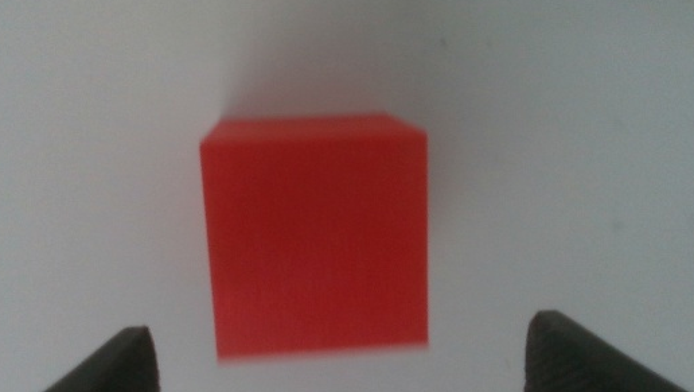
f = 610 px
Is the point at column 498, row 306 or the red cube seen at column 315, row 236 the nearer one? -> It's the red cube seen at column 315, row 236.
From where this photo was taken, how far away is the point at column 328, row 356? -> Its depth is about 19.2 cm.
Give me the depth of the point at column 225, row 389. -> Roughly 19.0 cm from the viewpoint.
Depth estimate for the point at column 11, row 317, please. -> It's about 17.9 cm away.
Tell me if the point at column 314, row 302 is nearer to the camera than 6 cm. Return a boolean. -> False
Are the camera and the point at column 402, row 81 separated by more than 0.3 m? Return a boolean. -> False
